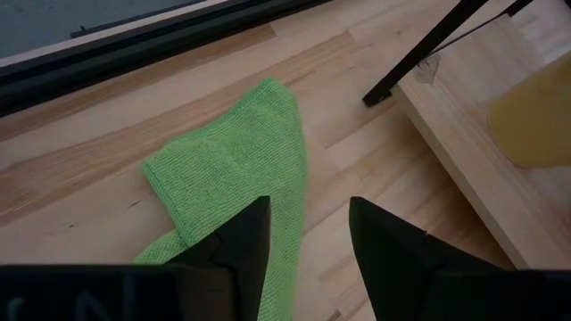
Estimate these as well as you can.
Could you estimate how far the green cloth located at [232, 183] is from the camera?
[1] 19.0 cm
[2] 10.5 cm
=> [1]
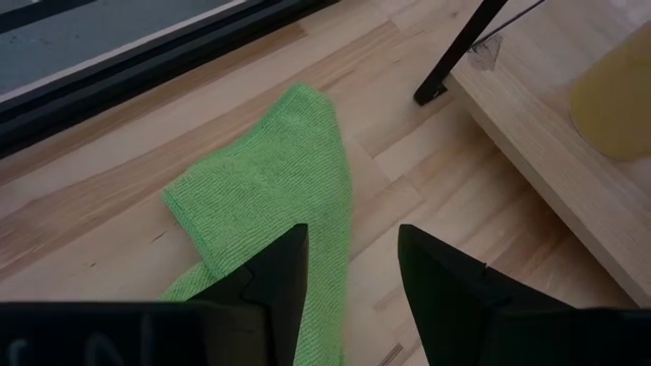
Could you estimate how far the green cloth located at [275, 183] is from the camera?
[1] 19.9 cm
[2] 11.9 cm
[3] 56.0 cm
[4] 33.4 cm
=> [1]
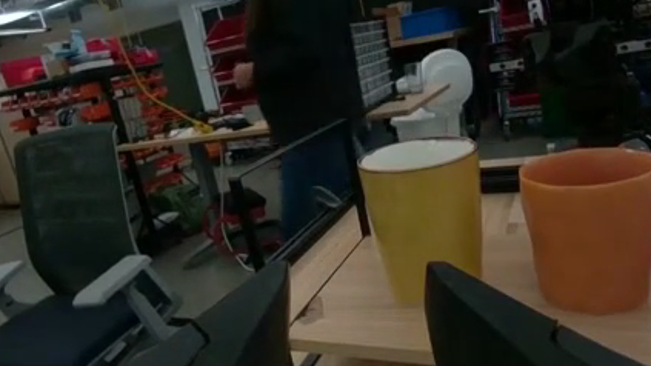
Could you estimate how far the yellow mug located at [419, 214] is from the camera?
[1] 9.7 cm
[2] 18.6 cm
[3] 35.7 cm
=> [3]
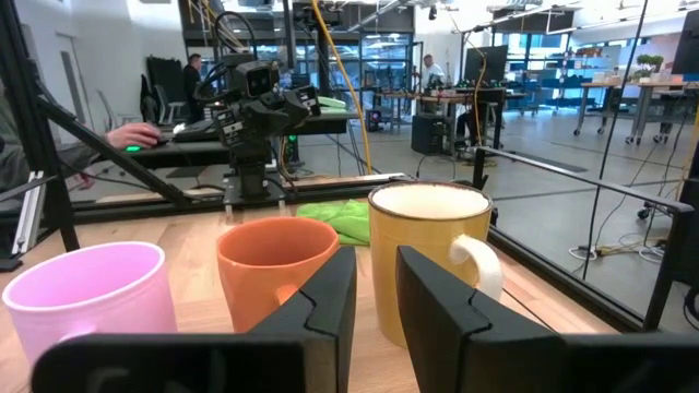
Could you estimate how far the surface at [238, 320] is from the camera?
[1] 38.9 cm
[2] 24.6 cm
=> [2]
